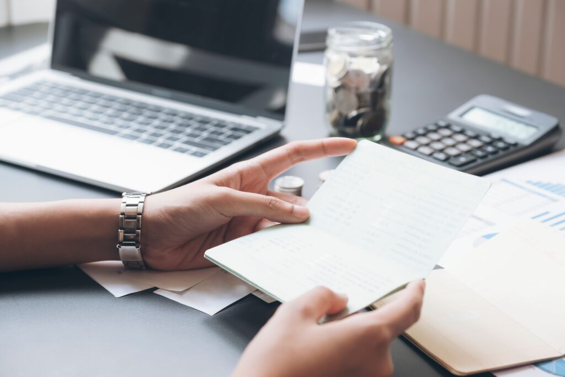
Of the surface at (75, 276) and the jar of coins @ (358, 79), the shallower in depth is the surface at (75, 276).
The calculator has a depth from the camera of 880 mm.
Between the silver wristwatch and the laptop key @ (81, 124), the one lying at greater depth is the laptop key.
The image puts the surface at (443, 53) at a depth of 1169 mm.
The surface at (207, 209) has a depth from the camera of 716 mm.
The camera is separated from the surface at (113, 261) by 733 mm.
